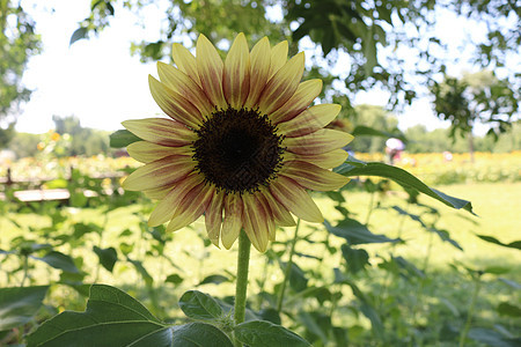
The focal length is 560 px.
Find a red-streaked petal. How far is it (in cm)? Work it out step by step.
Position in the image: (237, 73)
Endpoints: (235, 108), (241, 32)
Span in pixels = sqrt((241 - 235)**2 + (108 - 32)**2) = 76 px
Real span ~ 4.7 cm
Distance from the camera = focal length * real span / span in pixels = 560 * 4.7 / 76 = 34.6 cm
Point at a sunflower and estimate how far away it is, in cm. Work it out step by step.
Position in the image: (236, 142)
Endpoints: (130, 154), (350, 135)
Span in pixels = sqrt((350 - 130)**2 + (154 - 135)**2) = 221 px
Real span ~ 13.9 cm
Distance from the camera = focal length * real span / span in pixels = 560 * 13.9 / 221 = 35.2 cm
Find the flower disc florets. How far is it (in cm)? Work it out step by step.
Position in the image: (237, 150)
Endpoints: (193, 142), (281, 159)
Span in pixels = sqrt((281 - 193)**2 + (159 - 142)**2) = 90 px
Real span ~ 5.8 cm
Distance from the camera = focal length * real span / span in pixels = 560 * 5.8 / 90 = 36.1 cm
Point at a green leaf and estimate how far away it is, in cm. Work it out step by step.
Position in the image: (401, 181)
Endpoints: (345, 162), (471, 205)
Span in pixels = sqrt((471 - 345)**2 + (205 - 162)**2) = 133 px
Real span ~ 8.4 cm
Distance from the camera = focal length * real span / span in pixels = 560 * 8.4 / 133 = 35.4 cm
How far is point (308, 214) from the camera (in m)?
0.348
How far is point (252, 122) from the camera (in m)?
0.371
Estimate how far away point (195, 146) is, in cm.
36.4
